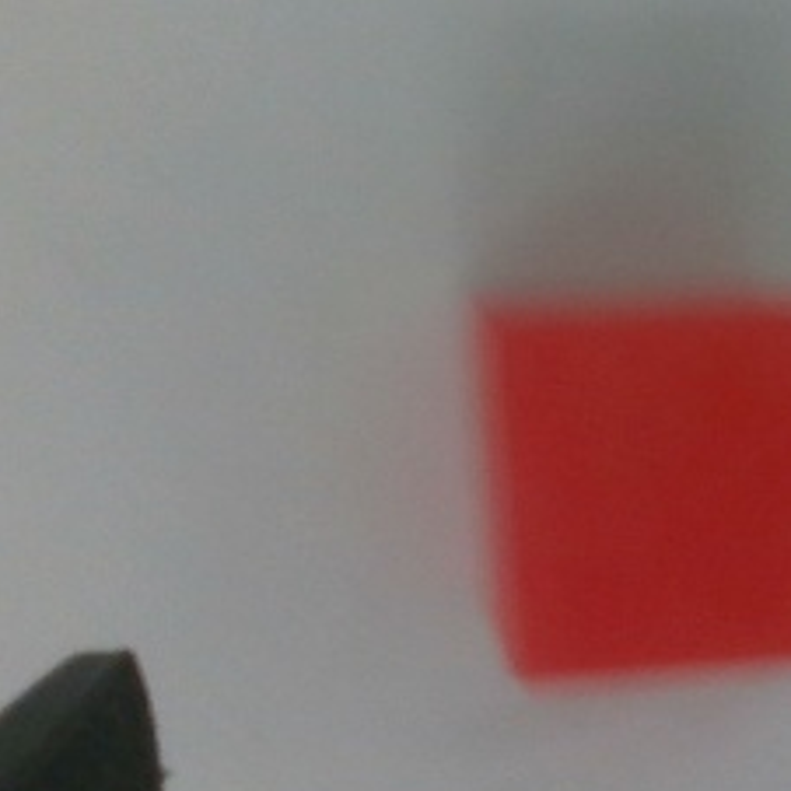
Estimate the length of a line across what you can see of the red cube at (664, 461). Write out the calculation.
Real size ≈ 4.9 cm
Endpoints: (657, 301), (674, 661)
Size in pixels = √((674 - 657)² + (661 - 301)²) = 360 px
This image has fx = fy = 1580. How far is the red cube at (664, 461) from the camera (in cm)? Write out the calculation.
Distance = focal length · real size / size in pixels = 1580 · 4.9 / 360 = 21.5 cm
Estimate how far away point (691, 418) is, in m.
0.213
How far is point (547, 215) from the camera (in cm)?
26.8
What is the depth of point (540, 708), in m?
0.269
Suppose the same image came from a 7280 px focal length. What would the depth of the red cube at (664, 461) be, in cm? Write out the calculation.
Distance = focal length · real size / size in pixels = 7280 · 4.9 / 360 = 99.1 cm
